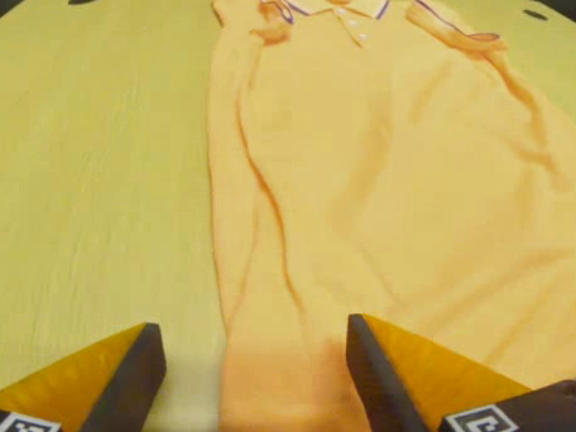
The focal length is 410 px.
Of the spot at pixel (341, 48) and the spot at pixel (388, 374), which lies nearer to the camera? The spot at pixel (388, 374)
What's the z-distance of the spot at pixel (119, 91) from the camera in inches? 12.6 inches
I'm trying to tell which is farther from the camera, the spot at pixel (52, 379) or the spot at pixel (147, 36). The spot at pixel (147, 36)
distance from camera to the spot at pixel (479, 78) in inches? 14.5 inches
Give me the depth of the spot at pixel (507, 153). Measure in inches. 11.4 inches
